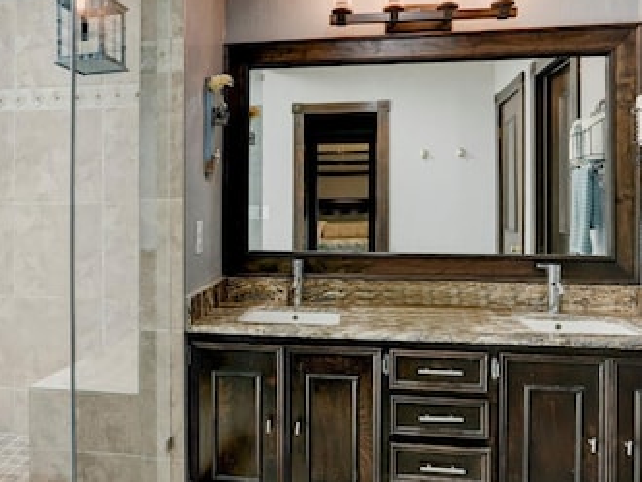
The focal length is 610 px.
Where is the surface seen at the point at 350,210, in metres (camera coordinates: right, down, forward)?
(0.13, -0.15, 2.88)

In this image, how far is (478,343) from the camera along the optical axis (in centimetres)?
226

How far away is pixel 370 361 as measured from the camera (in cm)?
227

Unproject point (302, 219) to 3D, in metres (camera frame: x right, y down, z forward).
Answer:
(-0.10, -0.10, 2.87)

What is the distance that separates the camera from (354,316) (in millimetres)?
2577

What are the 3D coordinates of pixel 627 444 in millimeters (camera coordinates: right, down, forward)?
(1016, 683, 2236)

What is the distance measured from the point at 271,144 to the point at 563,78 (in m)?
1.32

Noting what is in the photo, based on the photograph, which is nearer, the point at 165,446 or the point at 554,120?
the point at 165,446

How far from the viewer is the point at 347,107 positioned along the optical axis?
2.87 meters

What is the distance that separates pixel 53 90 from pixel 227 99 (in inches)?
30.9

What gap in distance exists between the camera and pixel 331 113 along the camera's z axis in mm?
2876

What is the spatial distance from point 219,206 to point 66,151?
72cm

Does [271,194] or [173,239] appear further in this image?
[271,194]

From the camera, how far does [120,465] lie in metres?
2.18

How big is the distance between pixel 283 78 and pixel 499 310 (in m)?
1.44

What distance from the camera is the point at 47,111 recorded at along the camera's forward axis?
254cm

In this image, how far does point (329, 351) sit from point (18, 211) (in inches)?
58.6

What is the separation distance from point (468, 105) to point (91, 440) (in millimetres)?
2142

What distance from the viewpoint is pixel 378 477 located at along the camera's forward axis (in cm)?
227

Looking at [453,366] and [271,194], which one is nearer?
[453,366]

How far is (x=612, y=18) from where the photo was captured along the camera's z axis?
111 inches
